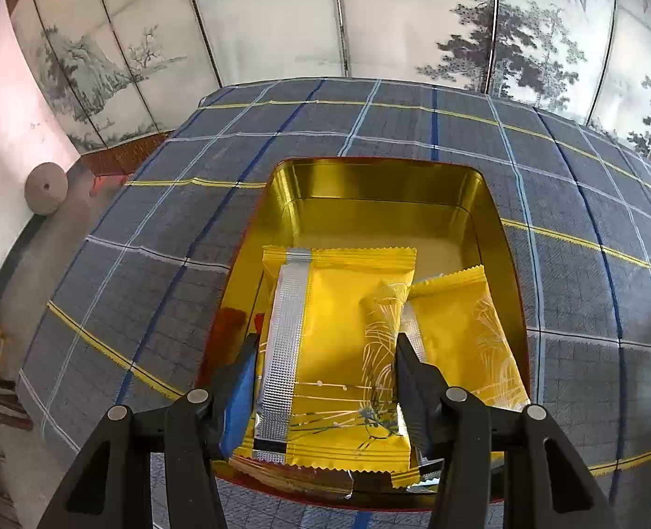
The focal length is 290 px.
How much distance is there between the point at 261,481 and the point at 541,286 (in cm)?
24.2

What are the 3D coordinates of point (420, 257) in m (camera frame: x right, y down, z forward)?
(0.075, -0.005, 0.220)

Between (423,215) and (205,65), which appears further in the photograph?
(205,65)

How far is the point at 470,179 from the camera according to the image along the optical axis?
209 mm

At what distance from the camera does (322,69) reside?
0.854 m

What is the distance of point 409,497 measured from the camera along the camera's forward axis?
96 millimetres

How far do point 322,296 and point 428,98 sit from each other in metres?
0.429

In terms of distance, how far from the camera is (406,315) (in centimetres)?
13.2

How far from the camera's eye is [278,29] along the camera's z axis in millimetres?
729

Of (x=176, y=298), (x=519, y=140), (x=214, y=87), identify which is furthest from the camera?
(x=214, y=87)

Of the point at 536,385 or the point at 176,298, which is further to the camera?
the point at 176,298

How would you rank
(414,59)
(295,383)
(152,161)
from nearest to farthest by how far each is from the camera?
(295,383)
(152,161)
(414,59)

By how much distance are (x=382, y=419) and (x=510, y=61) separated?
1039mm

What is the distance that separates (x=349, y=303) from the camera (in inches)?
4.50

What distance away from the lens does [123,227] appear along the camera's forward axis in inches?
11.58

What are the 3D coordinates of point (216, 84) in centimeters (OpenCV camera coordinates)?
(-43.7, -72.1, 92.9)

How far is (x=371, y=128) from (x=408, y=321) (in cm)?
29.5

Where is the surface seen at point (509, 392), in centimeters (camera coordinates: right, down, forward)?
(8.1, 5.7, 9.9)

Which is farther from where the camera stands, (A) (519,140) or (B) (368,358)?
(A) (519,140)

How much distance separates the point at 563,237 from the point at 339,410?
274mm

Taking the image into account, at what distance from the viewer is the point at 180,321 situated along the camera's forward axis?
21.1 centimetres

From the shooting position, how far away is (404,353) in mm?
96

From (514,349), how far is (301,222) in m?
0.197
